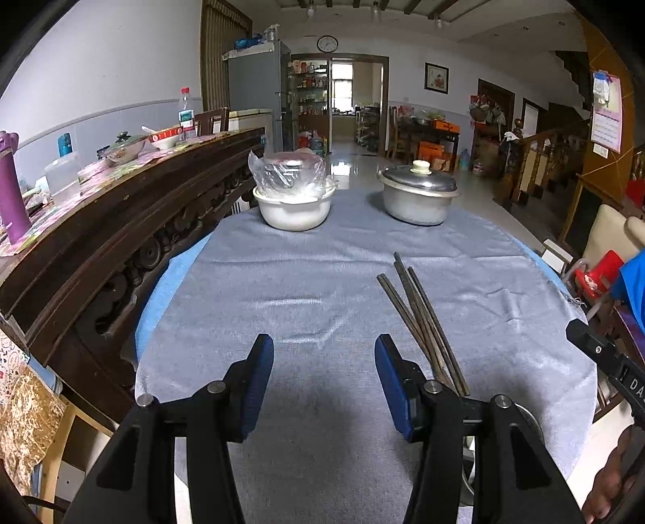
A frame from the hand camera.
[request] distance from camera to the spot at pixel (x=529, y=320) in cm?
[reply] In camera coordinates, the spot at pixel (x=529, y=320) has a depth of 30.7 centimeters.
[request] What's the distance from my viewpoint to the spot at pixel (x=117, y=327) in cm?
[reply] The camera is separated from the spot at pixel (x=117, y=327) by 27.8 centimeters.
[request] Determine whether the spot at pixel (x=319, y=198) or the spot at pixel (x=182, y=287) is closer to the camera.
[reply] Of the spot at pixel (x=319, y=198) and the spot at pixel (x=182, y=287), the one in front from the camera's view is the spot at pixel (x=182, y=287).
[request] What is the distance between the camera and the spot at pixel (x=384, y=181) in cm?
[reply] From the viewpoint of this photo, the spot at pixel (x=384, y=181) is 53.1 centimeters away.
